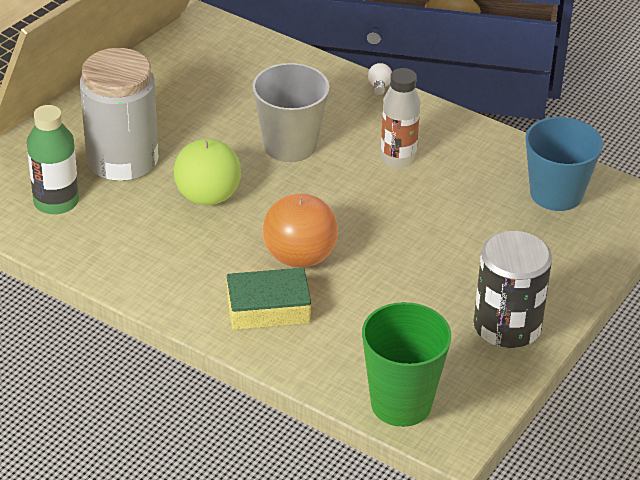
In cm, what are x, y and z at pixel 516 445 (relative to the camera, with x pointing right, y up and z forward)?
(29.0, -30.3, 266.1)

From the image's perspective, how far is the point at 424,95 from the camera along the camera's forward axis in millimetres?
2254

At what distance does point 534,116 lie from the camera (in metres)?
3.21

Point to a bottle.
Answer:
(52,162)

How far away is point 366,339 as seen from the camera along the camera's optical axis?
1810 mm

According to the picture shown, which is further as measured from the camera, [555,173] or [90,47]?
[90,47]

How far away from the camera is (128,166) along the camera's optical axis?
209.9 centimetres

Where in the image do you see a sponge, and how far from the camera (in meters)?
[268, 298], 1.930 meters

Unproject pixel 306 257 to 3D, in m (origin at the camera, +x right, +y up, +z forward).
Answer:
(-0.015, -0.019, 1.975)

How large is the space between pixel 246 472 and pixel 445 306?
0.73 m

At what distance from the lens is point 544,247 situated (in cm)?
188.6

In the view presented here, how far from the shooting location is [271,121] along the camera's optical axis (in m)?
2.11

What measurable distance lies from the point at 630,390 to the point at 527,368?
2.899 ft

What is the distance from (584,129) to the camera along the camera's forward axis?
6.865ft

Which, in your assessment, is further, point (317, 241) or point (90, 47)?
point (90, 47)

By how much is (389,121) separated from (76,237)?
0.39m

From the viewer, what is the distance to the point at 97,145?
6.840ft

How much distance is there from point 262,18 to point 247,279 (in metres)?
1.26

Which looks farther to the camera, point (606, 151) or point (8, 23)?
point (606, 151)
